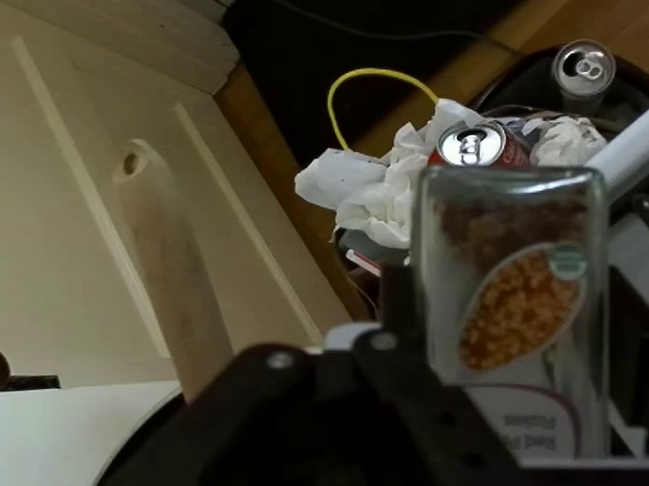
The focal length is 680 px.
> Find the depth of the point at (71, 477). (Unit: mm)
520 mm
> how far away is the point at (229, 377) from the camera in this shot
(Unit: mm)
115 mm
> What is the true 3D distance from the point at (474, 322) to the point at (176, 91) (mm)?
1626 mm
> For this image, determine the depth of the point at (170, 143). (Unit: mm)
1458 mm
